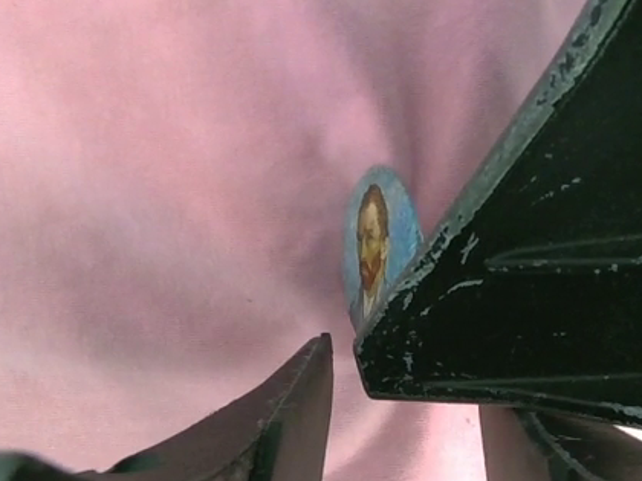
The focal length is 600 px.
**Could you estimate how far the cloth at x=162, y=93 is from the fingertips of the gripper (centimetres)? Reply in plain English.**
Around 8.5 cm to the cloth.

